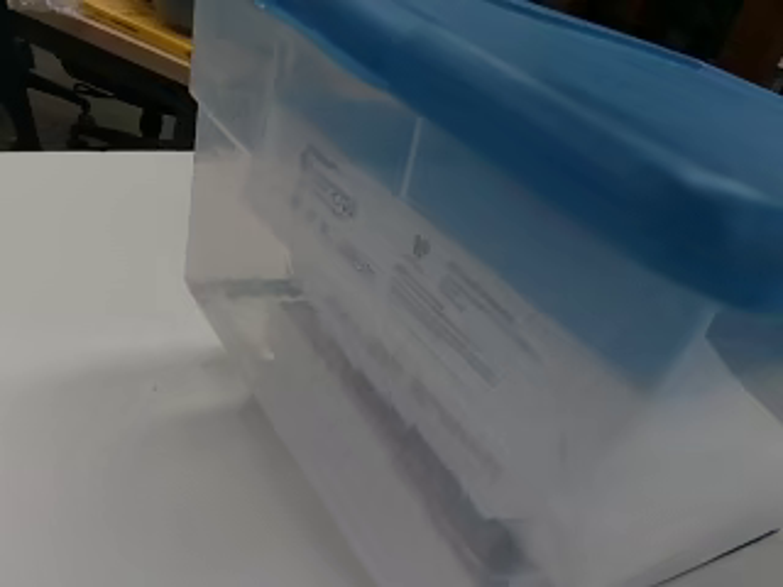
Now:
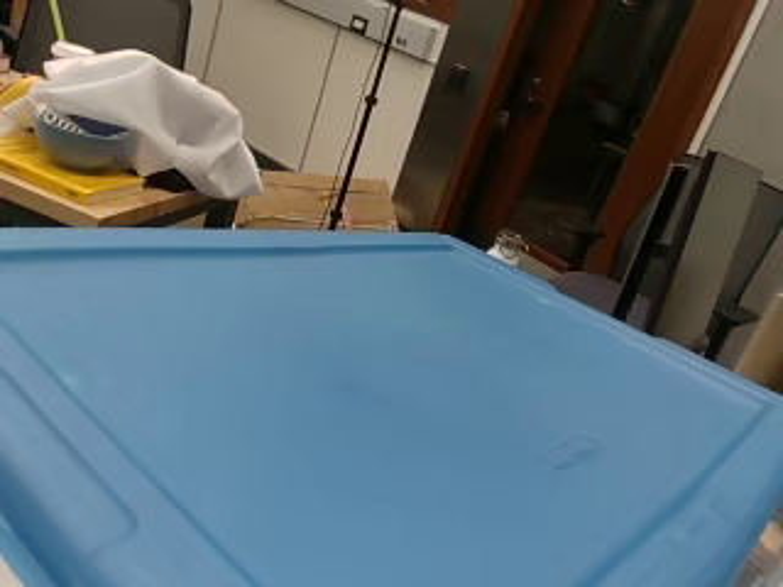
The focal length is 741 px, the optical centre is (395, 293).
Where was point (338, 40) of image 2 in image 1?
out of view
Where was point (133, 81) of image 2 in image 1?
out of view
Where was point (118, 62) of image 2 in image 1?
out of view
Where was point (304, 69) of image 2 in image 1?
out of view
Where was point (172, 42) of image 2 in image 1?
out of view
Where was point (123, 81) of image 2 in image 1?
out of view
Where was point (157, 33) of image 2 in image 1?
out of view
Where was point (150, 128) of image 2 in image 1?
out of view
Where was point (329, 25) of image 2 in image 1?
out of view
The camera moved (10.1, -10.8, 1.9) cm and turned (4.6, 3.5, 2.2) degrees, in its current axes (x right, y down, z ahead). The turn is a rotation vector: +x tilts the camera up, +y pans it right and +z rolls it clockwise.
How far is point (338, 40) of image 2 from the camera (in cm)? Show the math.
In image 1: out of view, so can't triangulate
Estimated depth ≈ 395.1 cm
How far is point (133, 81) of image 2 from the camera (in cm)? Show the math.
In image 1: out of view, so can't triangulate
Estimated depth ≈ 122.6 cm
